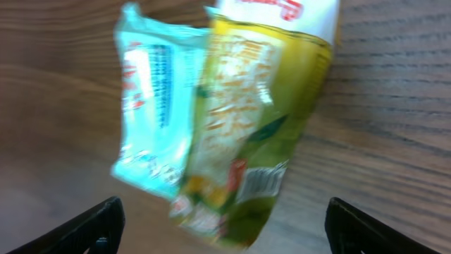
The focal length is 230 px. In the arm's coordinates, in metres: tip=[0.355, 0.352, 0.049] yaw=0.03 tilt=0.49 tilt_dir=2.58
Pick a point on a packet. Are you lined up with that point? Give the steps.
Packet: at (270, 56)
Spot straight below the gripper: (237, 193)
Offset right in the picture ≈ 0.013 m
Offset up in the picture ≈ 0.064 m
Picture right, in the arm's axes = (cos(yaw), sin(yaw)) = (cos(0.03), sin(0.03)) = (1.000, 0.030)
Picture up, in the arm's axes = (-sin(yaw), cos(yaw)) = (-0.030, 1.000)
Move = offset right × picture right + offset up × picture up = 0.013 × (1.000, 0.030) + 0.064 × (-0.030, 1.000) = (0.011, 0.064) m
Goal = tip + move = (0.355, 0.352) + (0.011, 0.064) = (0.366, 0.416) m
Distance to move = √(0.011² + 0.064²) = 0.065 m
Lined up (within 0.02 m)? 0.065 ≥ 0.02, so no
